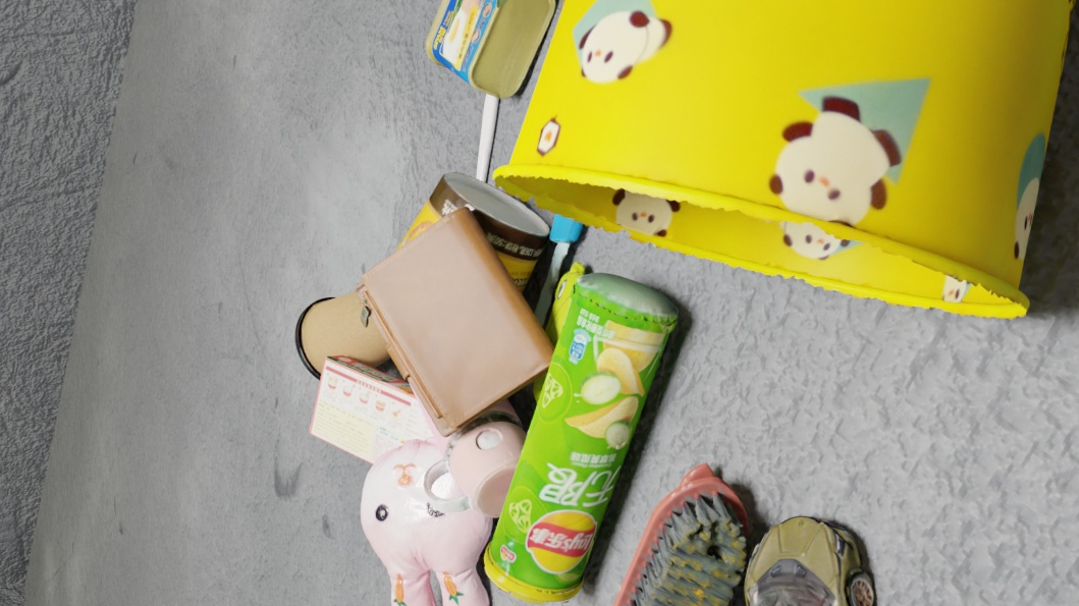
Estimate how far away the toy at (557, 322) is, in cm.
67.4
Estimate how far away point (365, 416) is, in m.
0.820
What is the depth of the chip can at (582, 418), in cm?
62.3
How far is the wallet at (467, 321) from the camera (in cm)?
66.0
